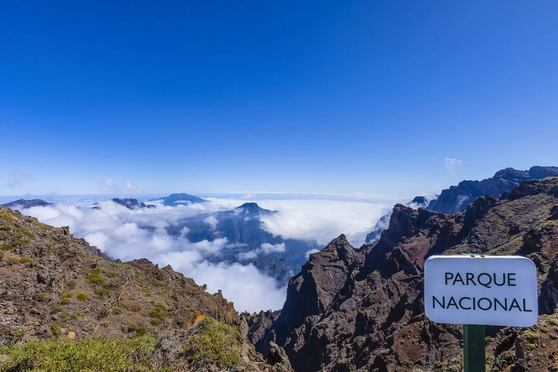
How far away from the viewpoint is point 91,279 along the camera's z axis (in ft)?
76.0

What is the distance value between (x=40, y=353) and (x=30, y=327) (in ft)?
25.3

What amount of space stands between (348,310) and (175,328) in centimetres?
5466

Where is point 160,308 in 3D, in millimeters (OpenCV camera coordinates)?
(-12017, 12388, 24266)

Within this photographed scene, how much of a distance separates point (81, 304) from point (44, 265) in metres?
4.03

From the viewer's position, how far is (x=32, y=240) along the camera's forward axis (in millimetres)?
19734

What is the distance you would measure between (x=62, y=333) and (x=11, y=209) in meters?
22.5

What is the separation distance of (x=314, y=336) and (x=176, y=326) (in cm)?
4935

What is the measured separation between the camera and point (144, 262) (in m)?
36.2

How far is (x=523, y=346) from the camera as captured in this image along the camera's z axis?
1562cm

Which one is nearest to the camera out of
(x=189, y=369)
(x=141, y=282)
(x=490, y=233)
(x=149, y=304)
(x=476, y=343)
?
(x=476, y=343)

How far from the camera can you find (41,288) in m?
15.8

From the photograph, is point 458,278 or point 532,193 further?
point 532,193

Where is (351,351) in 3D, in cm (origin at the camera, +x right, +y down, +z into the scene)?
(1525, 3498, 5038)

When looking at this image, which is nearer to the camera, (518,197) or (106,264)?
(106,264)

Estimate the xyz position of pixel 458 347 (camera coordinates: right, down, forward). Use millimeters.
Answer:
(21975, 19733, 29281)

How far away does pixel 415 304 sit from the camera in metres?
43.7

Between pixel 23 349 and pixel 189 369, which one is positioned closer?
pixel 23 349

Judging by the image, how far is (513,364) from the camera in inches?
615

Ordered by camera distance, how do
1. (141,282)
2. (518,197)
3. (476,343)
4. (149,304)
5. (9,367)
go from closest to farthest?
1. (476,343)
2. (9,367)
3. (149,304)
4. (141,282)
5. (518,197)

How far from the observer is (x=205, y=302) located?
33.3m

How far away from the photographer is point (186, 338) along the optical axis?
44.5ft

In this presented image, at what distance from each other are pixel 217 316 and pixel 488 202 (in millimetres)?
77802
